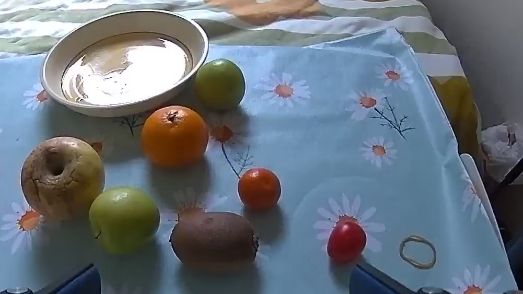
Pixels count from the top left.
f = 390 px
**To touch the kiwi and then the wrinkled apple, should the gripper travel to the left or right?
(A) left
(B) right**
(A) left

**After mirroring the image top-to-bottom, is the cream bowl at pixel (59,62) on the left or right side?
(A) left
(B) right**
(A) left

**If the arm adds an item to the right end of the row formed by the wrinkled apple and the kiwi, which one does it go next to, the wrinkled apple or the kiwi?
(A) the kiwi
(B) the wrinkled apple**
(A) the kiwi

